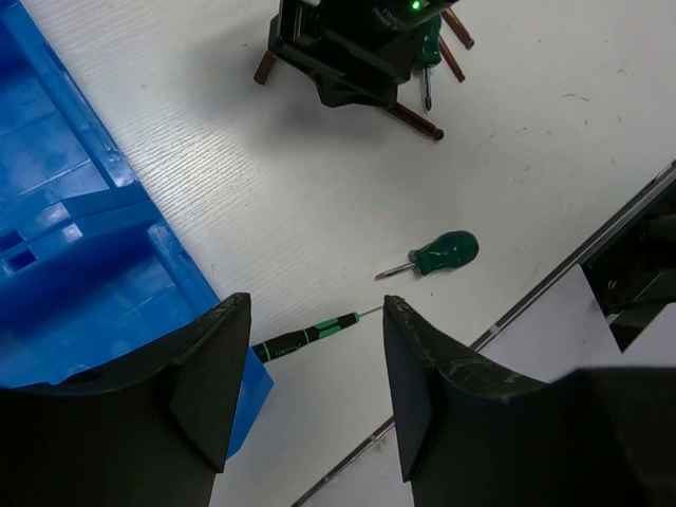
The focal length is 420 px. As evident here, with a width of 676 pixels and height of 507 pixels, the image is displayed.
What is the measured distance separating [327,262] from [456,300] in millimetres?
136

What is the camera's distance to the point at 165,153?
1.067 feet

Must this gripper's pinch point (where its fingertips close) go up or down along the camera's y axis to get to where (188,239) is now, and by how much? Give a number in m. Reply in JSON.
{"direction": "up", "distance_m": 0.031}

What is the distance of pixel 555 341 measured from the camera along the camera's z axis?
0.436m

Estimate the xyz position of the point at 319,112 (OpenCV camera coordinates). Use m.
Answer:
(-0.009, -0.127, 0.363)

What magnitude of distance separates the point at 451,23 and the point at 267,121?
0.212m

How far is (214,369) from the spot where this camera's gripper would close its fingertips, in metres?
0.052

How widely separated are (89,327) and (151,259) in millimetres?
67

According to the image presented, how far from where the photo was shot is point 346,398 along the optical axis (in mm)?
368

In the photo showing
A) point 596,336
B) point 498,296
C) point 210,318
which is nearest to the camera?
point 210,318

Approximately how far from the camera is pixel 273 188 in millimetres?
350

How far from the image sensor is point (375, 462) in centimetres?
37.4

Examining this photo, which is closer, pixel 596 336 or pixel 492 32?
pixel 492 32

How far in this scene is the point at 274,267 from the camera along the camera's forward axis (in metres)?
0.350

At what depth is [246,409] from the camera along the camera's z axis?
0.850ft

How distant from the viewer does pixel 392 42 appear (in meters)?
0.260

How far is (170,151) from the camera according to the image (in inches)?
12.84

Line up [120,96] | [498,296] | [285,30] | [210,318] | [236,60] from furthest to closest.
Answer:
[498,296], [236,60], [120,96], [285,30], [210,318]

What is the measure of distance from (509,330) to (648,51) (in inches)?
14.87

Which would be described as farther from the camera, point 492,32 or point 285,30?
point 492,32

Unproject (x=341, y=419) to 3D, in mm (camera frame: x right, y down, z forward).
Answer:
(10, 144, 366)

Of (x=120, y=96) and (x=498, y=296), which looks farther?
(x=498, y=296)

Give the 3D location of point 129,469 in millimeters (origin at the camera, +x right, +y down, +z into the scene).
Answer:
(-32, 34, 66)

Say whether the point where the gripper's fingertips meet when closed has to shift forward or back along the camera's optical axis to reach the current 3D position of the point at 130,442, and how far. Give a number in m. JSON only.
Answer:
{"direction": "back", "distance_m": 0.087}

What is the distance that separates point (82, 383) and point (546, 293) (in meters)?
0.453

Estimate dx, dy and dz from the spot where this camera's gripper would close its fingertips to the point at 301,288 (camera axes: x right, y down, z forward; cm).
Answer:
(-1.9, 1.0, 20.7)

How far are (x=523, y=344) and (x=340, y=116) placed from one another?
29.2 cm
